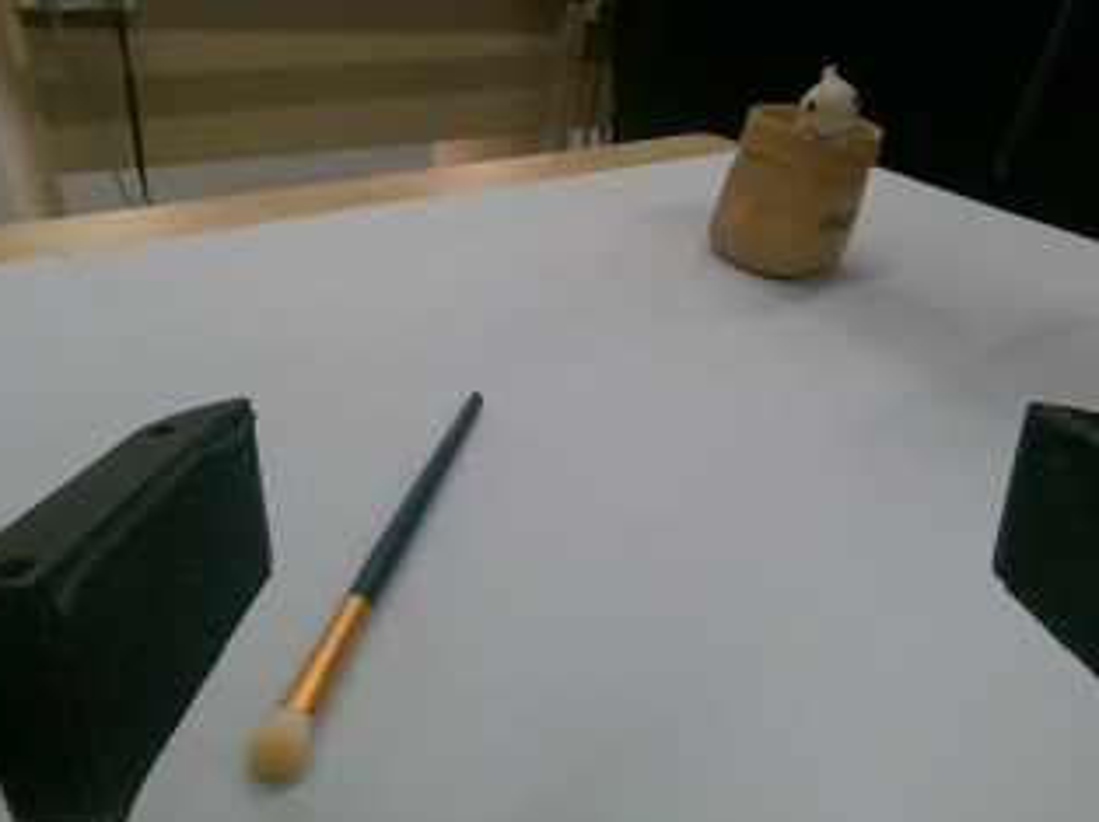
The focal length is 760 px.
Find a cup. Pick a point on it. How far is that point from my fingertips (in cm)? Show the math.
Where the fingertips would meet: at (617, 470), depth ≈ 11.4 cm
Cup: at (796, 194), depth ≈ 39.4 cm
Ahead = object depth − fingertip depth = 39.4 − 11.4 = 28.0 cm
Right of the fingertips ≈ 11.7 cm
Down from the fingertips ≈ -12.5 cm
Straight-line distance = √(ahead² + right² + down²) = √(28.0² + 11.7² + (-12.5)²) = 32.8 cm
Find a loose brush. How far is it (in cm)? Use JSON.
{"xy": [372, 568], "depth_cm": 20.3}
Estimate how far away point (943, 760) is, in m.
0.18
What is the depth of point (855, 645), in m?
0.21
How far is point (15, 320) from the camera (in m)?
0.29
